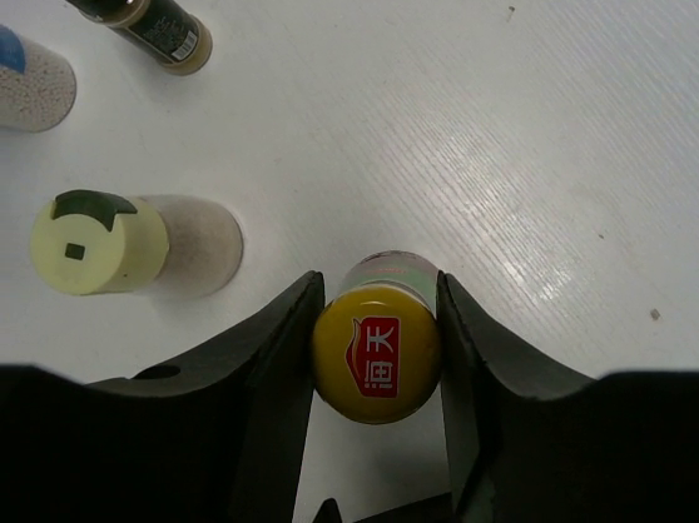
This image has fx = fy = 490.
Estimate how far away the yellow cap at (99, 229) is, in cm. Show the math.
True size ≈ 4.4 cm
Opposite edges: (99, 193), (99, 293)
Apparent size = 293 - 193 = 100 px
Depth = focal length × true size / apparent size = 490 × 4.4 / 100 = 21.6 cm
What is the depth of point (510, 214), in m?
0.302
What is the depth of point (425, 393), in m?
0.116
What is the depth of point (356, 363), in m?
0.115
